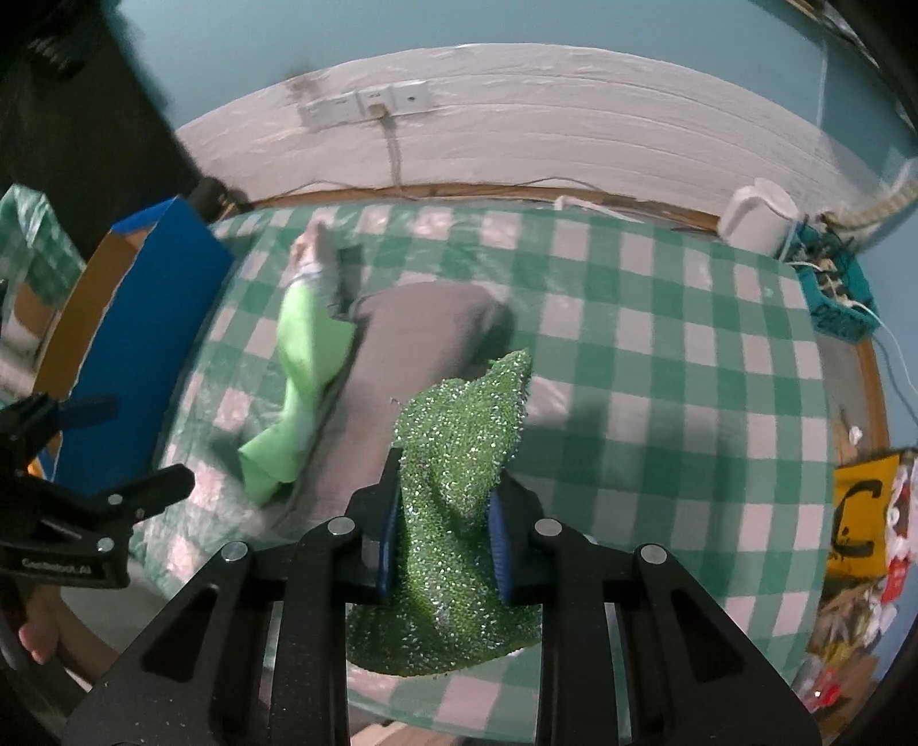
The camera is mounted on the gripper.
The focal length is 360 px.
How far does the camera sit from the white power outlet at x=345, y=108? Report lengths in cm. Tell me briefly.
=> The camera is 66.0 centimetres from the white power outlet at x=345, y=108.
